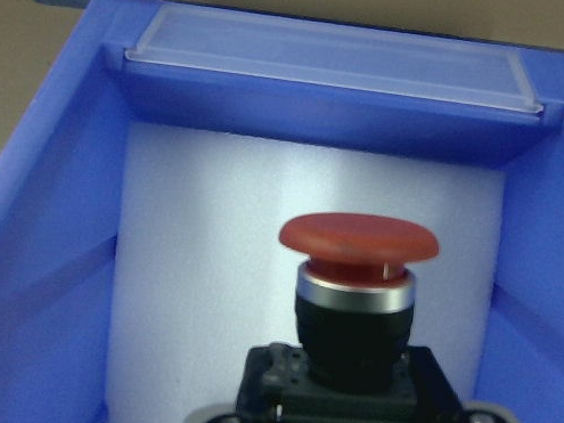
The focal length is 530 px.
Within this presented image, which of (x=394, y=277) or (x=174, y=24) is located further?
(x=174, y=24)

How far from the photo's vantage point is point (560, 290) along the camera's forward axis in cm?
18.8

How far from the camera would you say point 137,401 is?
26.1 centimetres

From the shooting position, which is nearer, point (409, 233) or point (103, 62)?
point (409, 233)

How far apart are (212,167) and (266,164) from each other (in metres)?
0.02

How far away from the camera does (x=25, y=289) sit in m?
0.17

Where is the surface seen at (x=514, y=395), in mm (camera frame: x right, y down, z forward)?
(95, 75, 215)

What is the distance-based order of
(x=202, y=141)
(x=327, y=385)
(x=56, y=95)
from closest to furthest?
(x=327, y=385) → (x=56, y=95) → (x=202, y=141)

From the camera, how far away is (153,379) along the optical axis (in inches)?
10.20

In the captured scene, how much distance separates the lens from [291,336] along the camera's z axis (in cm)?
25.4

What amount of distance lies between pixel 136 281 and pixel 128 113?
0.08m

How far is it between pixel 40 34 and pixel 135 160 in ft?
0.28

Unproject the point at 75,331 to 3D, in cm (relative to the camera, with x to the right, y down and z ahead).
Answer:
(-8.2, 4.7, 21.5)

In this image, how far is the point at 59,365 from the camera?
20.5 cm

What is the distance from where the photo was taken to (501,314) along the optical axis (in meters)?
0.23

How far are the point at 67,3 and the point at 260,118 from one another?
0.12 metres

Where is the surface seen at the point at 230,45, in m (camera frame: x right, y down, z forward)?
(-0.020, -0.065, 0.203)

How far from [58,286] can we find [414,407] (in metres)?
0.13

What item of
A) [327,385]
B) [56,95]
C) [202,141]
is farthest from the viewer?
[202,141]

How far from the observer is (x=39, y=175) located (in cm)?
16.6

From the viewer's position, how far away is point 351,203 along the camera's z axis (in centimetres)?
24.2

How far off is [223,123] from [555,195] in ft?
0.46

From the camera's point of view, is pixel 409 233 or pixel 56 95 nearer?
pixel 409 233
